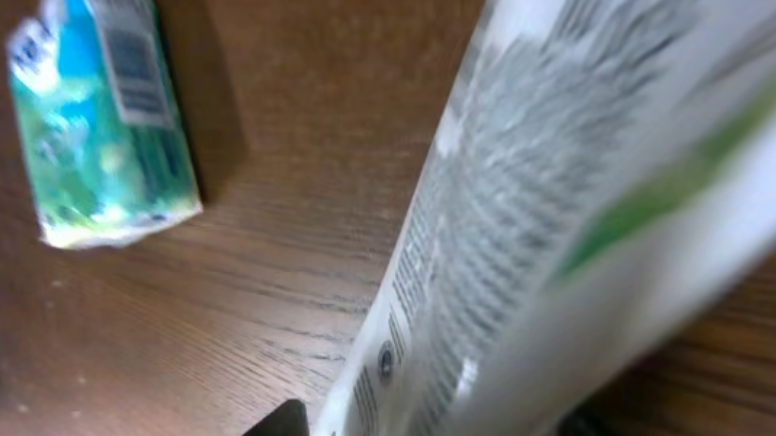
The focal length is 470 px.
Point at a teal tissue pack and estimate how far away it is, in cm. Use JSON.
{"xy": [99, 124], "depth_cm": 14.0}
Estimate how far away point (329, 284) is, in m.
0.136
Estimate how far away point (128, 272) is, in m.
0.204
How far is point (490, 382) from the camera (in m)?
0.104
